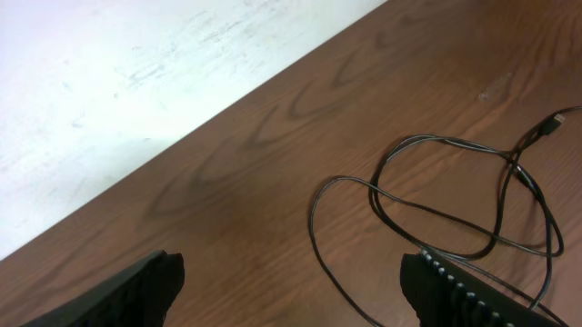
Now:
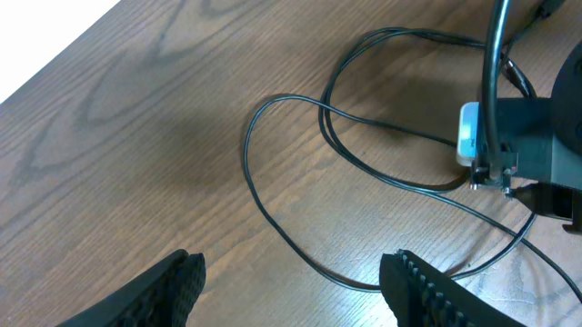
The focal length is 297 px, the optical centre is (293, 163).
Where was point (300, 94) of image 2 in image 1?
[355, 177]
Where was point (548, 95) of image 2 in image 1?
[552, 194]
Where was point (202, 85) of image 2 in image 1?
[283, 164]
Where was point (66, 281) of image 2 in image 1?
hidden
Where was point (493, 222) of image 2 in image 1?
[516, 290]
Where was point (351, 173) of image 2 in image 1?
[393, 238]
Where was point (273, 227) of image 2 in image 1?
[327, 275]
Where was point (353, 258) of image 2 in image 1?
[393, 308]
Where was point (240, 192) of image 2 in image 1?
[305, 244]
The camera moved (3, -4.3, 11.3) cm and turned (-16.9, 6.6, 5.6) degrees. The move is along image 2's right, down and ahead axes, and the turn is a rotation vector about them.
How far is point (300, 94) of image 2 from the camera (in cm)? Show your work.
Same point in image 1: (355, 177)
Lens distortion: small
With the camera's turn undone = (355, 177) rotated by (16.9, -6.6, -5.6) degrees = (318, 84)
Disparity in x = 318 - 300 = 18 px
Pixels from centre = 318 - 293 = 25 px
Depth = (focal length · move right - pixels from centre · move ahead) / disparity = (297 · 3 - 25 · 11.3) / 18 = (891 - 282.5) / 18 = 608.5 / 18 = 33.8 cm
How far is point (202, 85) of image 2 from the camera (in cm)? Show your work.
Same point in image 1: (283, 164)
Lens distortion: small
With the camera's turn undone = (283, 164) rotated by (16.9, -6.6, -5.6) degrees = (243, 76)
Disparity in x = 243 - 202 = 41 px
Pixels from centre = 243 - 293 = -50 px
Depth = (focal length · move right - pixels from centre · move ahead) / disparity = (297 · 3 - (-50) · 11.3) / 41 = (891 - (-565)) / 41 = 1456 / 41 = 35.5 cm
